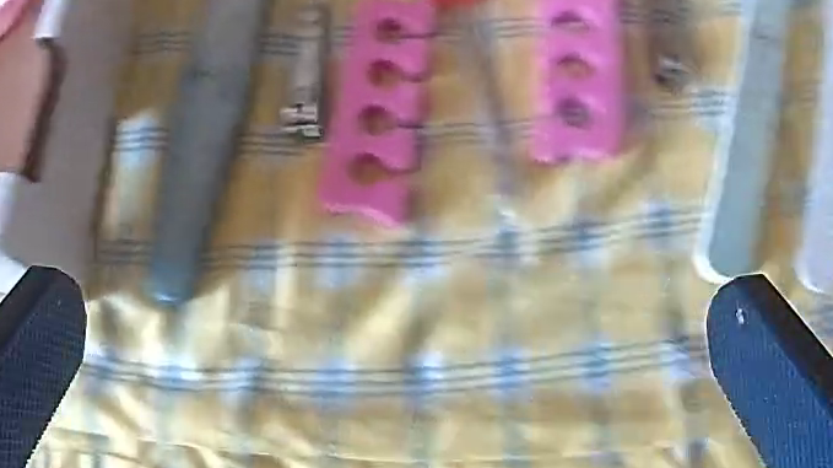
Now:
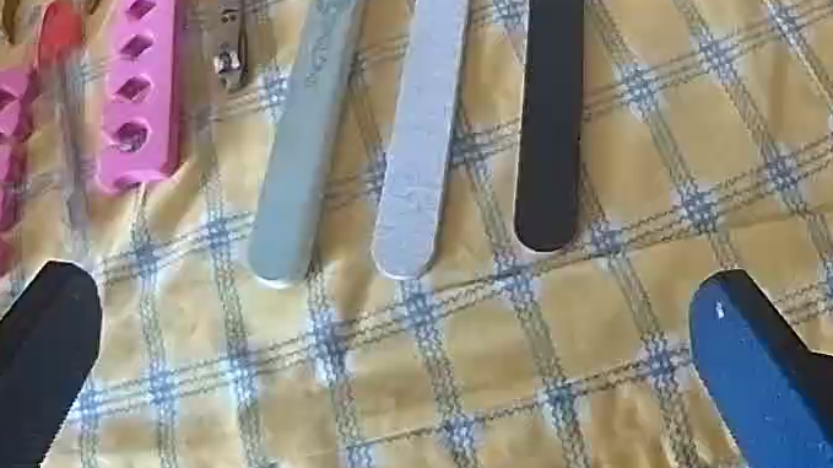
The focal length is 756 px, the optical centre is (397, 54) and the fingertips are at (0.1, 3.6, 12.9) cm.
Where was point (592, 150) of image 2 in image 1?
out of view
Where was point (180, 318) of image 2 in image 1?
[621, 299]
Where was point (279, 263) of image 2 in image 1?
[736, 263]
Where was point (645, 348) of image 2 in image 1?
out of view
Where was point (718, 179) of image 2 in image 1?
out of view
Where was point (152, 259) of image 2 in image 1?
[589, 237]
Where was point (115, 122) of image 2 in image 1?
[556, 92]
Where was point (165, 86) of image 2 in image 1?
[613, 70]
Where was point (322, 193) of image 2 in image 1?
[763, 206]
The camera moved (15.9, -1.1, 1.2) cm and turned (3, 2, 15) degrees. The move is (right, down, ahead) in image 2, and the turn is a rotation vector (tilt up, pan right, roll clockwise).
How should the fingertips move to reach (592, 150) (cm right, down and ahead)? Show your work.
In image 1: out of view, so can't triangulate
Depth by eye ~ 22.9 cm
Right of the camera ~ 6.1 cm
Down from the camera ~ 3.0 cm
From the fingertips = (right, down, depth) - fingertips = (6.1, 3.0, 22.9) - (0.1, 3.6, 12.9) = (6.0, -0.6, 10.0) cm
Between the fingers? no
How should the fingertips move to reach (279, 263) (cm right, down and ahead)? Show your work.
In image 1: (736, 263)
Lens distortion: too large to triangulate
Depth by eye ~ 22.4 cm
Right of the camera ~ -3.6 cm
Down from the camera ~ 6.4 cm
From the fingertips = (right, down, depth) - fingertips = (-3.6, 6.4, 22.4) - (0.1, 3.6, 12.9) = (-3.7, 2.8, 9.5) cm
Between the fingers? no
